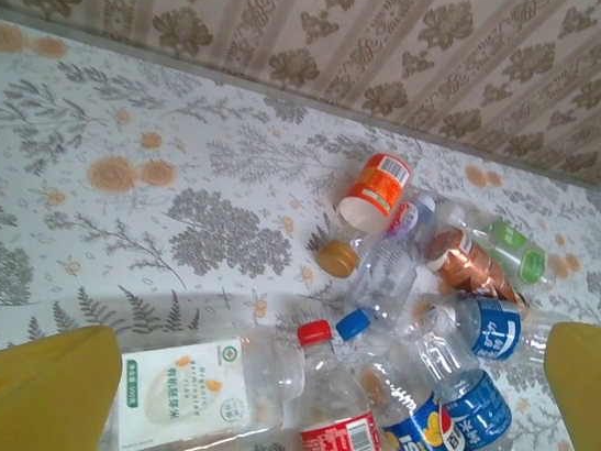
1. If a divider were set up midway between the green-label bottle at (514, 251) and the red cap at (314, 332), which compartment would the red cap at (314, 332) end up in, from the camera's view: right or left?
left
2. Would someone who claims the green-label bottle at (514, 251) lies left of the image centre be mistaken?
yes
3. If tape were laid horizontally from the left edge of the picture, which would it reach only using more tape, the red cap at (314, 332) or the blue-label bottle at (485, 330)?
the blue-label bottle
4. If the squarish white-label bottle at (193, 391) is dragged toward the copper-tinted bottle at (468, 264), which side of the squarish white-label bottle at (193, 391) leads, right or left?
right
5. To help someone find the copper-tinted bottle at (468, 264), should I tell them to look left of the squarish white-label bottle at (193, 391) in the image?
no
